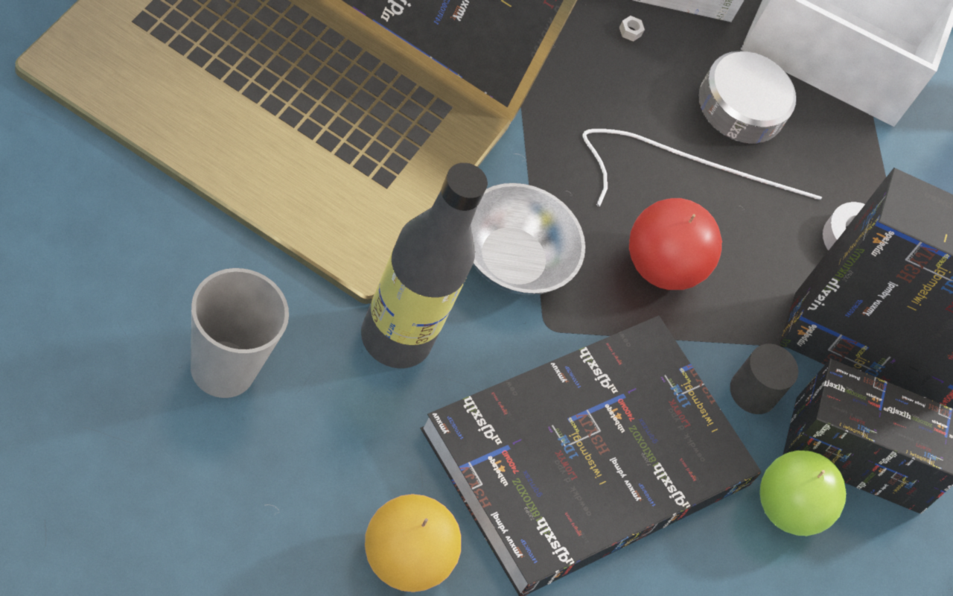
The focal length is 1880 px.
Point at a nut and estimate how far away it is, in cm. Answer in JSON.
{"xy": [633, 24], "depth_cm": 176.3}
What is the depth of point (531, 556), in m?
1.435
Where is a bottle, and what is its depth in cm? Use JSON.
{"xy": [425, 273], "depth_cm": 139.9}
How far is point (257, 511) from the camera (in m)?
1.425
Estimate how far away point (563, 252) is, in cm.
159.8
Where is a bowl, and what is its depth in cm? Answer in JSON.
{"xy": [526, 240], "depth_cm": 160.8}
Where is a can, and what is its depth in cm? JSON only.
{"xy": [747, 97], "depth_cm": 171.2}
